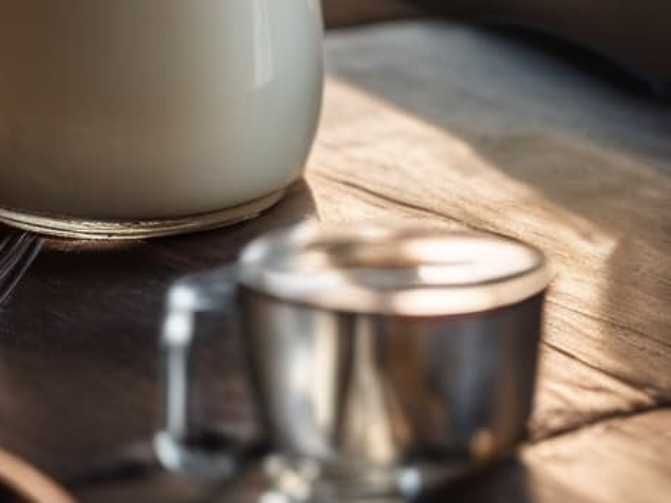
> Tell me the distance from the viewpoint to the small glass cup @ <361, 367>. Give it in inches.
roughly 31.1 inches
> So is the point at <211, 441> further from the camera than 20 inches, would you say? Answer yes or no.
yes
> What's the z-distance of the point at <276, 32> from the camera in inches?
roughly 37.9 inches
